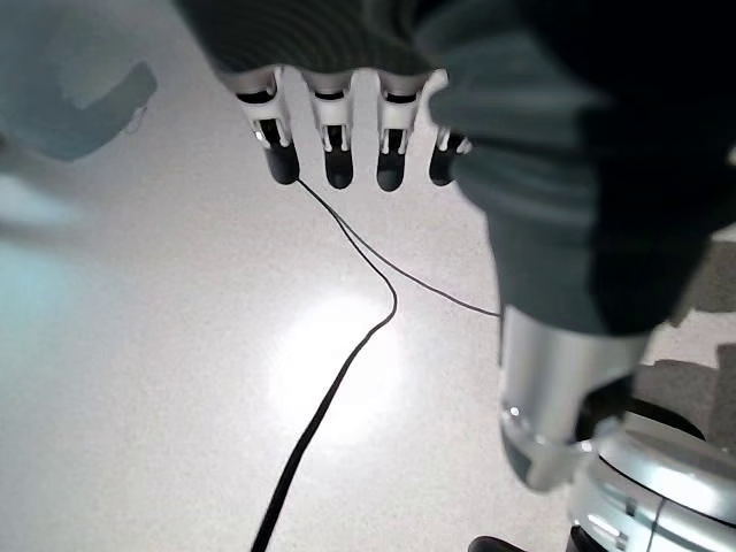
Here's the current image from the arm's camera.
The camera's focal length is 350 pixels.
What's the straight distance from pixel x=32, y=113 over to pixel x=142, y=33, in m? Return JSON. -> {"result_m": 0.375}
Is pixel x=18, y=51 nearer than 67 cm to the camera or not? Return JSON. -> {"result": false}
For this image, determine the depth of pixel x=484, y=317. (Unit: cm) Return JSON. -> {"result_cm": 56.4}
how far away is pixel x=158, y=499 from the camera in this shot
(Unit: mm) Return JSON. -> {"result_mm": 642}
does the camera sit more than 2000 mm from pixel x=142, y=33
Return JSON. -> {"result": false}
